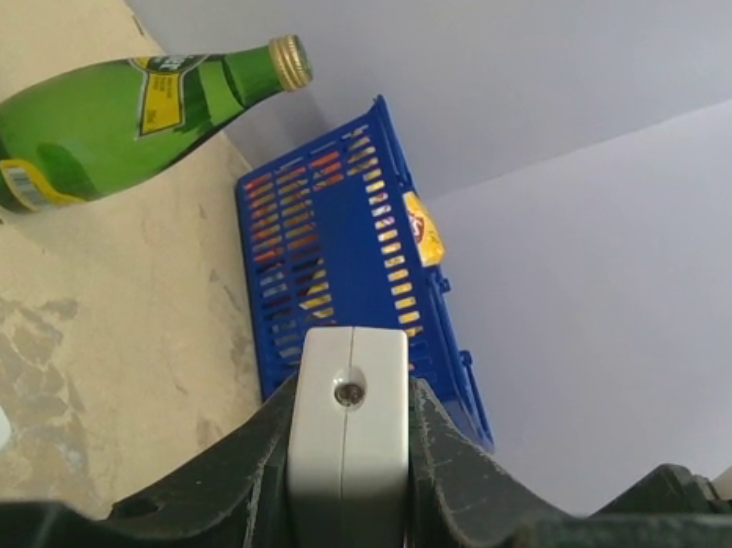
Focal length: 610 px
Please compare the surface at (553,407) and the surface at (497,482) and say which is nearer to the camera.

surface at (497,482)

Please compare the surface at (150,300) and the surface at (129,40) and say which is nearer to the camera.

surface at (150,300)

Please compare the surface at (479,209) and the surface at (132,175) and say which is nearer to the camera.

surface at (132,175)

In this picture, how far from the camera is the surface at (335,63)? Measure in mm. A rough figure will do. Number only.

732

